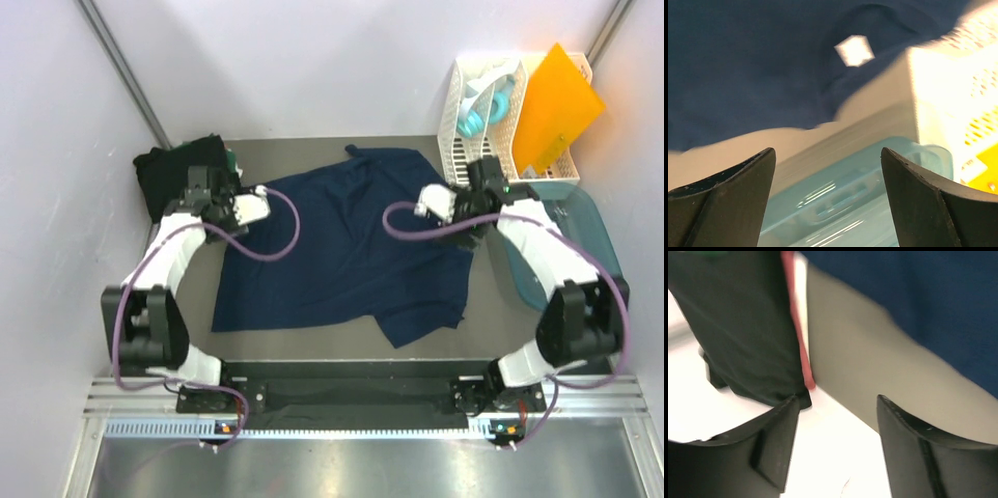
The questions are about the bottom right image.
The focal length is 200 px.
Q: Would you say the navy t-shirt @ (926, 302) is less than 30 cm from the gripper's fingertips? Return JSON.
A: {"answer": true}
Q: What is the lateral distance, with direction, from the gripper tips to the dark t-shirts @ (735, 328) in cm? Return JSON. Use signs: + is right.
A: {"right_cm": -13.0}
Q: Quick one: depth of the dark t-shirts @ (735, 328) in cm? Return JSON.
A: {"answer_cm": 25.5}
